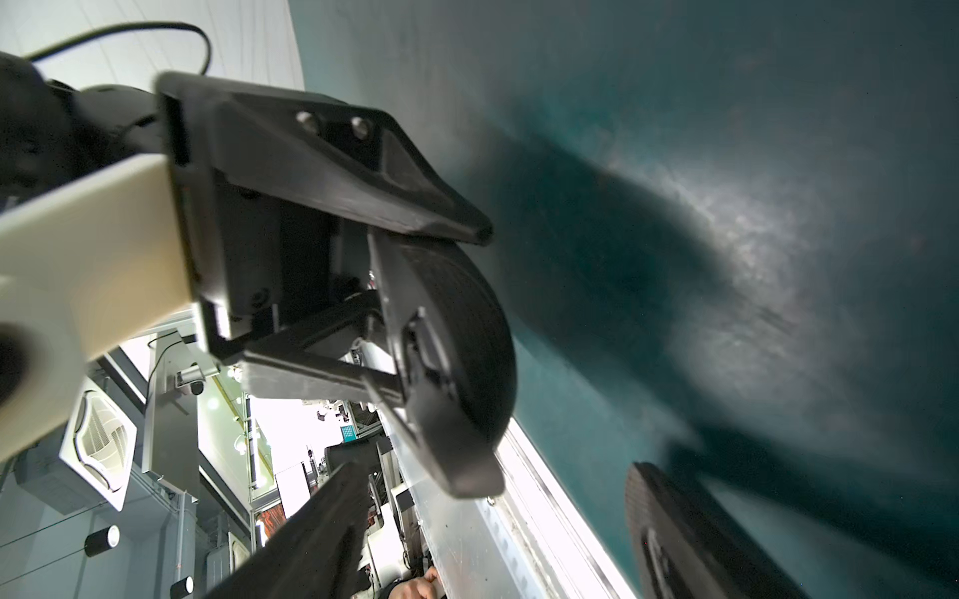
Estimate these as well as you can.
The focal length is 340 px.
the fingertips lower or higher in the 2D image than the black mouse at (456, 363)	Lower.
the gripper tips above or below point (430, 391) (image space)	Below.
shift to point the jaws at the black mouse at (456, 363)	Left: 8mm, up: 40mm.
